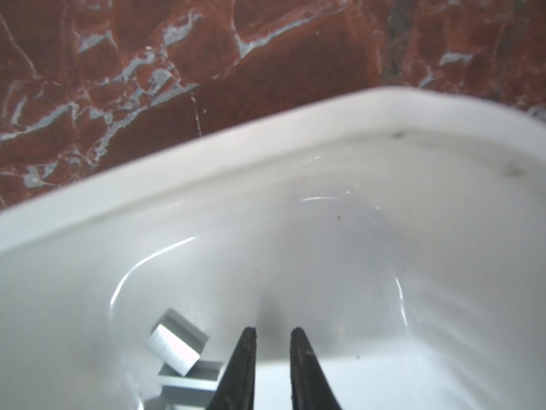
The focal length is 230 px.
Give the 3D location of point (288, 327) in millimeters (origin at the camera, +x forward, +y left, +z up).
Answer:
(102, -7, -51)

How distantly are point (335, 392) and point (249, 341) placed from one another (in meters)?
0.056

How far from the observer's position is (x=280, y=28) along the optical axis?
98mm

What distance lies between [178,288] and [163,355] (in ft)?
0.094

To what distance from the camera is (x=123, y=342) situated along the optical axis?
0.100 meters

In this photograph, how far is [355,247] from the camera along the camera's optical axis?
102 mm

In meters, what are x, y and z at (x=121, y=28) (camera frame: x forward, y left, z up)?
(0.095, 0.062, 0.068)

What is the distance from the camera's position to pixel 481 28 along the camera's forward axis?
10.3cm

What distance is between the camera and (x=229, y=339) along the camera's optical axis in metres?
0.102

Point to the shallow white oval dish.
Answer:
(199,166)

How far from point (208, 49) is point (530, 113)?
146 millimetres

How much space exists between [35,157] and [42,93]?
25 mm

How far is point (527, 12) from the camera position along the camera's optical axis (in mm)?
103

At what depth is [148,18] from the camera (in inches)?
3.74

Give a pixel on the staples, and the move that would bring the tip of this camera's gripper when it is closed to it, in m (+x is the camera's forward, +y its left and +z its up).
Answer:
(178,346), offset (0.006, 0.039, -0.006)

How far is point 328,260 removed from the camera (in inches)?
4.00
